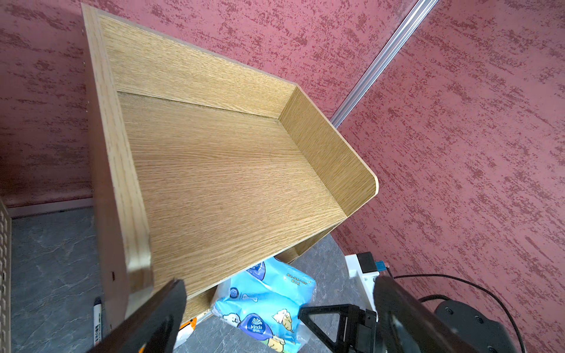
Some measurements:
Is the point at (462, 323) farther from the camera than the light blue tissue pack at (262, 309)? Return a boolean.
False
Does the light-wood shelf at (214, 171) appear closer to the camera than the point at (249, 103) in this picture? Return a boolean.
True
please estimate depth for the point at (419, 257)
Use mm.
650mm
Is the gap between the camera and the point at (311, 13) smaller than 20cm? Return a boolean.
False
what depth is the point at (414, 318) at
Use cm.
6.9cm
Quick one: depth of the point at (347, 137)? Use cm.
79.1cm
